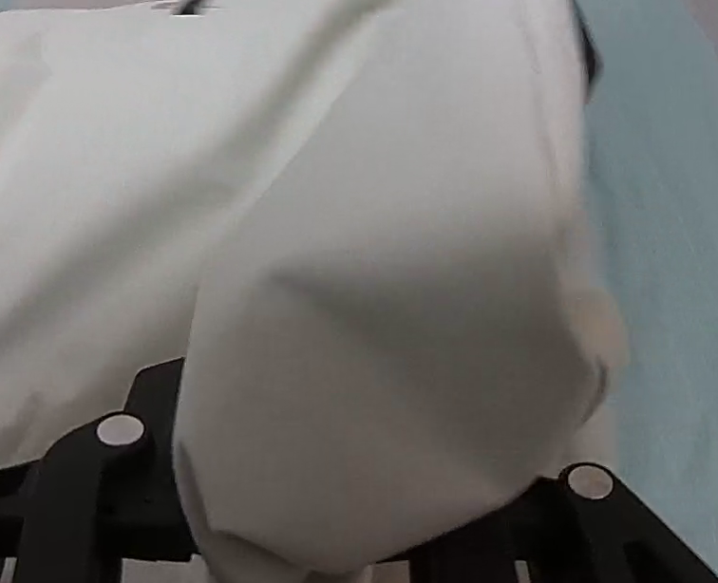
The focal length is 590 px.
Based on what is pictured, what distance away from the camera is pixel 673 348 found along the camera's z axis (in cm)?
27.6

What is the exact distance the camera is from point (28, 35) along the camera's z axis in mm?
312

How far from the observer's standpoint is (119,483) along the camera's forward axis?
75 millimetres

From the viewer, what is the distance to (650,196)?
0.319 m

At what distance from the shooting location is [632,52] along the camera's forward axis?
36.6 centimetres

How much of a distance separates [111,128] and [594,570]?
0.940 feet

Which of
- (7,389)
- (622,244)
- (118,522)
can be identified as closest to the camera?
(118,522)

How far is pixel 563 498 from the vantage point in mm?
75

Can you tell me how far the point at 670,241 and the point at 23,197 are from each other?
356 millimetres

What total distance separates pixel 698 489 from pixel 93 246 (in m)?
0.318

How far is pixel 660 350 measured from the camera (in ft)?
0.907

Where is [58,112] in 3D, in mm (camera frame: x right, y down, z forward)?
(-166, -95, 285)

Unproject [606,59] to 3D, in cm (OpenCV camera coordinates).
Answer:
(17.8, -15.0, 36.4)

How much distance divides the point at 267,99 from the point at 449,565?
238 mm

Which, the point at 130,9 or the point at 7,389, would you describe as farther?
the point at 130,9

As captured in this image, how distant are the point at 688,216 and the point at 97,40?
14.68 inches

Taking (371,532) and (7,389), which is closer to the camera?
(371,532)

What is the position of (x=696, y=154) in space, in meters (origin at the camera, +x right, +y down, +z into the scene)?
(0.221, -0.075, 0.330)

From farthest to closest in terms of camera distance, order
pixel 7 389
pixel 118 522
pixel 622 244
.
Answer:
pixel 622 244, pixel 7 389, pixel 118 522

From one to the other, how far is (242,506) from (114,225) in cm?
21.7

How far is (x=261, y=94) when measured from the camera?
10.26 inches

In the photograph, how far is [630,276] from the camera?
0.297 metres
